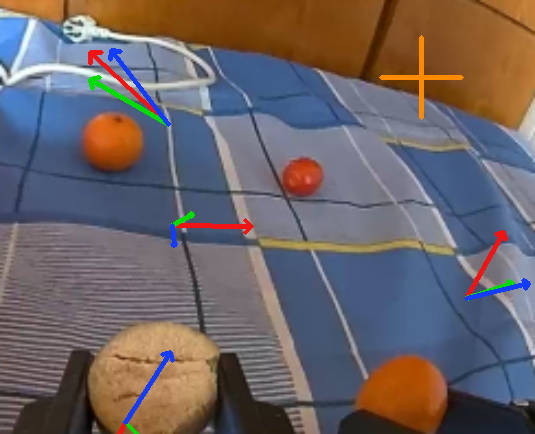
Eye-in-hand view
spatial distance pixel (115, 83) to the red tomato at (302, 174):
15.6 centimetres
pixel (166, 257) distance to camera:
23.4 centimetres
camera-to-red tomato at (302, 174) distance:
31.5 centimetres
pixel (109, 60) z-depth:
37.8 centimetres
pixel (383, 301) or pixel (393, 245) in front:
pixel (383, 301)
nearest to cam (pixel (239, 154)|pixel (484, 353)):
pixel (484, 353)
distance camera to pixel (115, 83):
32.5 centimetres
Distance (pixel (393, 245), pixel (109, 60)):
28.6 centimetres
